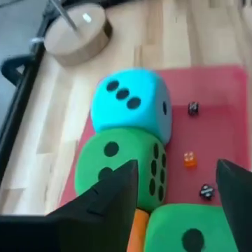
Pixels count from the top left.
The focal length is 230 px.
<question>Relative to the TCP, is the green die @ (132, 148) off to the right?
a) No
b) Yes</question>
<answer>a</answer>
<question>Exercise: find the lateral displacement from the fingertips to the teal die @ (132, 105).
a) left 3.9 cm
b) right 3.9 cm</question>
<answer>a</answer>
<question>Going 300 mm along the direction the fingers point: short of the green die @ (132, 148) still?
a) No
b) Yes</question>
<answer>a</answer>
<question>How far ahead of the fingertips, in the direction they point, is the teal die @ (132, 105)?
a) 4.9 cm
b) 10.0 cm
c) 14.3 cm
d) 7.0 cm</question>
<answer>c</answer>
